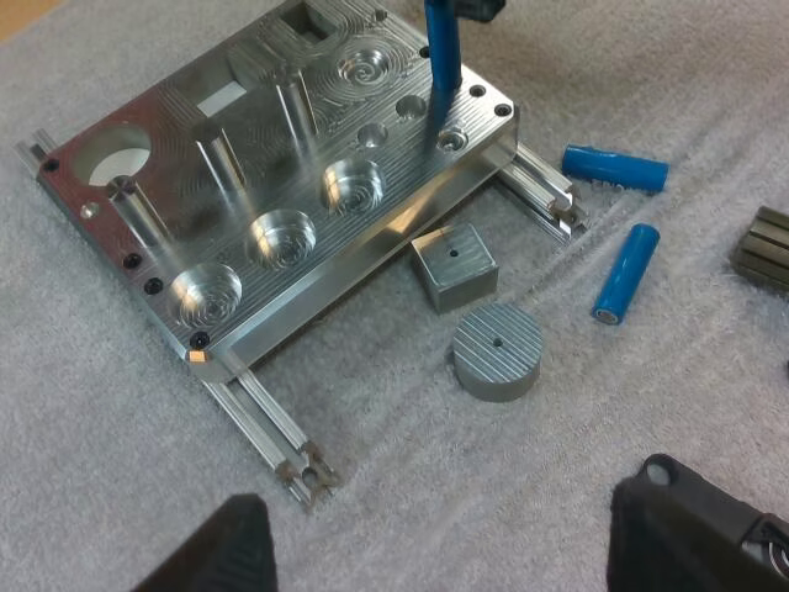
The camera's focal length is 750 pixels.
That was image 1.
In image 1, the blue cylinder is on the right.
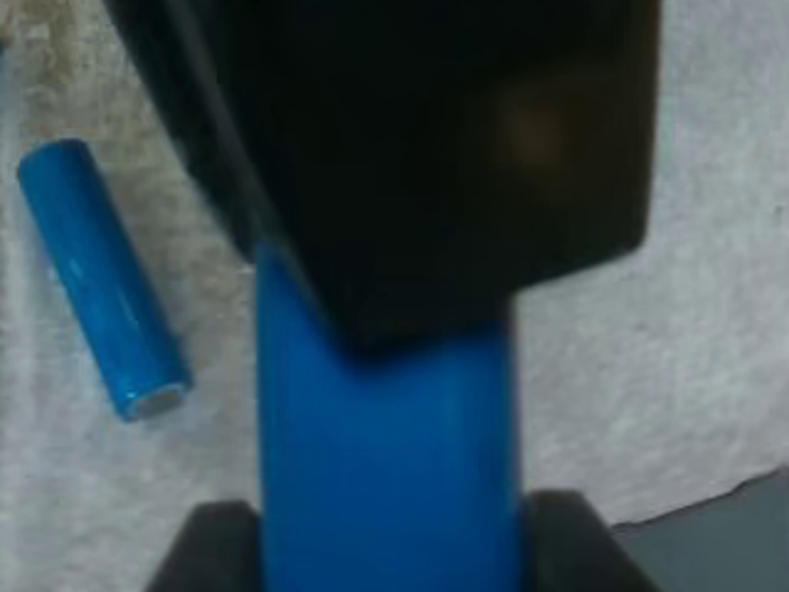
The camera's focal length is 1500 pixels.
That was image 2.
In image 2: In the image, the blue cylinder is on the left.
